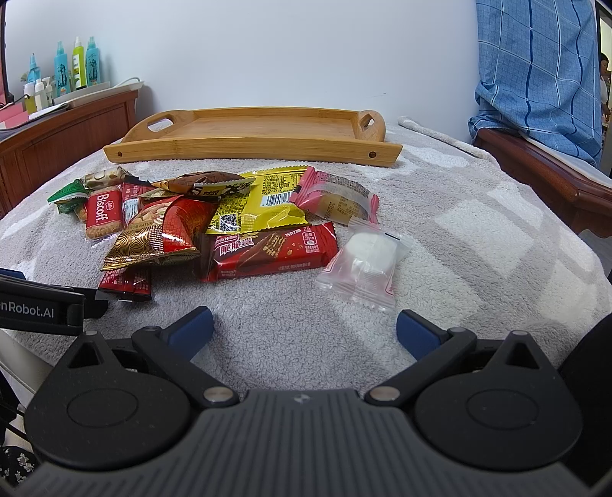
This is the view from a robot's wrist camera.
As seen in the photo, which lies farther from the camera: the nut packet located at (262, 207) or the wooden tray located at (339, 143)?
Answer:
wooden tray
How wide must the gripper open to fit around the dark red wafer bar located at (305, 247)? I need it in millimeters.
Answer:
27
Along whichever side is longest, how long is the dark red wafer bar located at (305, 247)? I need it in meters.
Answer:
0.089
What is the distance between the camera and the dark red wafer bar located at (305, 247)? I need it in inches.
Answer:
6.8
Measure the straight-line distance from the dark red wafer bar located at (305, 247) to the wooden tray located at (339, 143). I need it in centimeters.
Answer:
15.8
